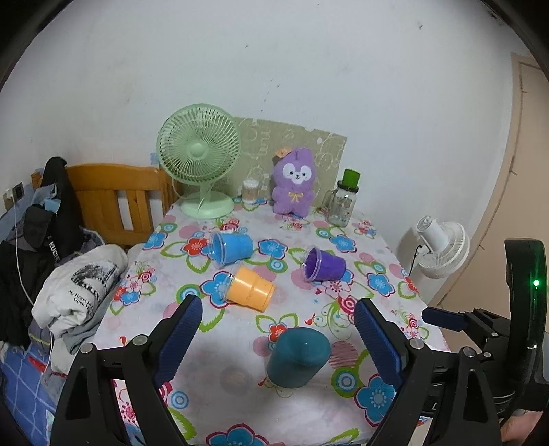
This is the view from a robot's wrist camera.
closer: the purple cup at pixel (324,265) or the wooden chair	The purple cup
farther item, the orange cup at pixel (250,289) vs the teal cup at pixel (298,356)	The orange cup
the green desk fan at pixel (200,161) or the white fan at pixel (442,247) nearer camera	The green desk fan
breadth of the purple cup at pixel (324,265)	64 millimetres
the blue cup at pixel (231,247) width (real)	62 millimetres
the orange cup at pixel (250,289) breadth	71 millimetres
